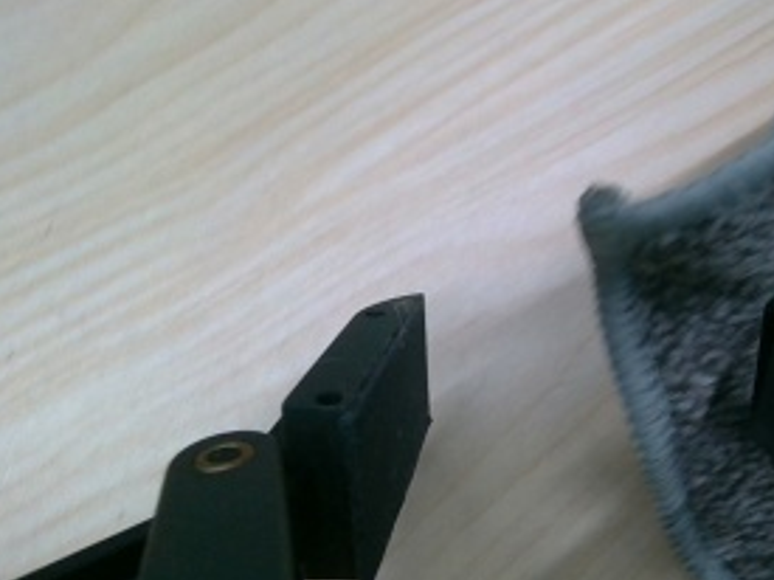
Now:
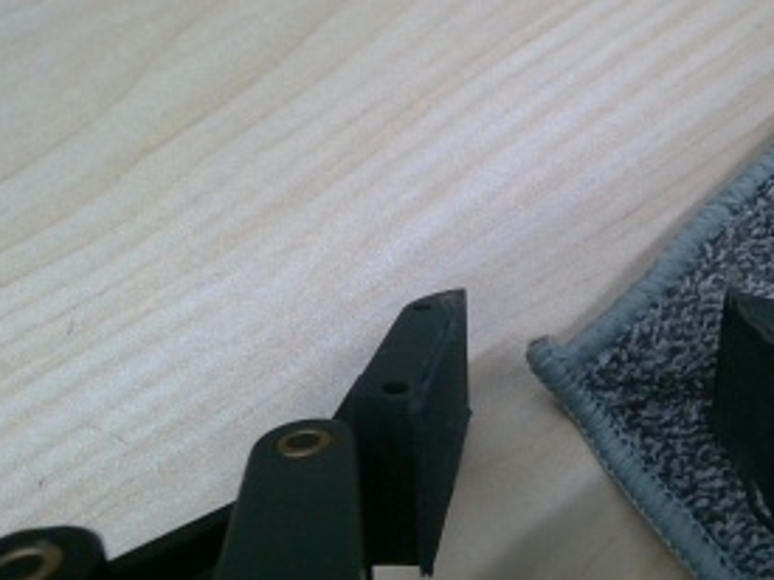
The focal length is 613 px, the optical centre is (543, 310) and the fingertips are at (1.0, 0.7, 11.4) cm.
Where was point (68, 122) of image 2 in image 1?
[63, 61]
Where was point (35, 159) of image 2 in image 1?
[31, 91]
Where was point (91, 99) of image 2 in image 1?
[86, 43]
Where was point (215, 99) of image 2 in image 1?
[195, 45]
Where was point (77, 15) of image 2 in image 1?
out of view
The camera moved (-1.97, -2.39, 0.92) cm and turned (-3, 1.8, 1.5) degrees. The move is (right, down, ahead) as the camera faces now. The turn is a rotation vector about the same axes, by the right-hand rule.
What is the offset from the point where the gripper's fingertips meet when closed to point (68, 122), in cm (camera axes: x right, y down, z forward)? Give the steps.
Match in image 1: (63, 61)
Lens distortion: small
Corrected for the turn = (63, 61) rotated by (3, -1.8, -1.5) degrees = (12, 29)
Shift in y = 29 − 122 = -93 px
Pixels from centre = 29 − 310 = -281 px
Depth = (focal length × move down − pixels from centre × move ahead) ÷ shift = (613 × (-2.39) − (-281) × 0.92) ÷ (-93) = (-1465.07 − (-258.52)) ÷ (-93) = -1206.55 ÷ (-93) = 13.0 cm
Right of the camera = (x − centre x) × depth ÷ focal length = (68 − 543) × 13.0 ÷ 613 = -10.1 cm
Down from the camera = (y − centre y) × depth ÷ focal length = (122 − 310) × 13.0 ÷ 613 = -4.0 cm
Offset = (right, down, depth) − fingertips = (-10.1, -4.0, 13.0) − (1.0, 0.7, 11.4) = (-11.1, -4.7, 1.6) cm
Between the fingers? no
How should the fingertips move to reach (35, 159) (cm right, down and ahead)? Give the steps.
Match in image 1: (31, 91)
Lens distortion: small
Corrected for the turn = (31, 91) rotated by (3, -1.8, -1.5) degrees = (-20, 62)
Shift in y = 62 − 159 = -97 px
Pixels from centre = 62 − 310 = -248 px
Depth = (focal length × move down − pixels from centre × move ahead) ÷ shift = (613 × (-2.39) − (-248) × 0.92) ÷ (-97) = (-1465.07 − (-228.16)) ÷ (-97) = -1236.91 ÷ (-97) = 12.8 cm
Right of the camera = (x − centre x) × depth ÷ focal length = (35 − 543) × 12.8 ÷ 613 = -10.6 cm
Down from the camera = (y − centre y) × depth ÷ focal length = (159 − 310) × 12.8 ÷ 613 = -3.2 cm
Offset = (right, down, depth) − fingertips = (-10.6, -3.2, 12.8) − (1.0, 0.7, 11.4) = (-11.6, -3.9, 1.4) cm
Between the fingers? no
